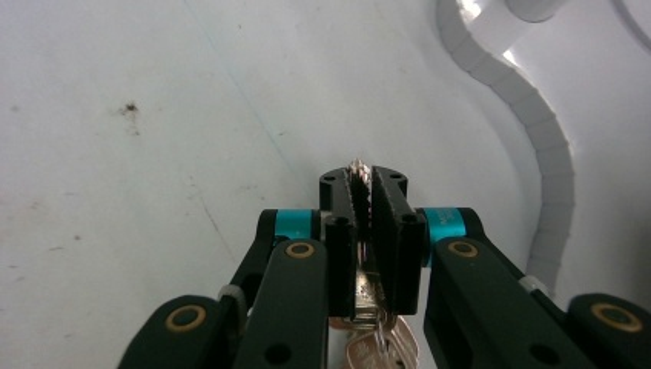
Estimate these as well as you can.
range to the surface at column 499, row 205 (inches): 4.9
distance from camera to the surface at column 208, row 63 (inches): 5.0
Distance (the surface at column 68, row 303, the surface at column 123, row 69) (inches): 3.5
